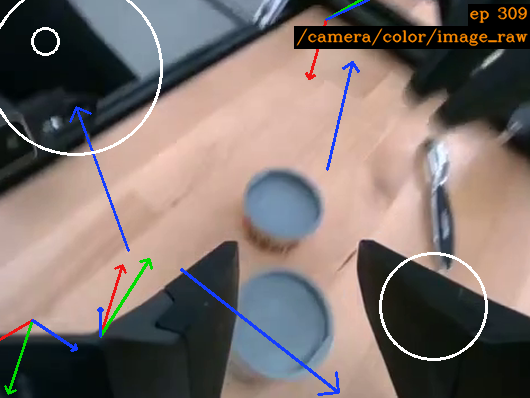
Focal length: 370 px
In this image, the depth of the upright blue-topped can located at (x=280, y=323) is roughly 8.7 inches.
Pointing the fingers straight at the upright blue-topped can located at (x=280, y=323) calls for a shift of 0.1 inches to the left and 3.6 inches down.
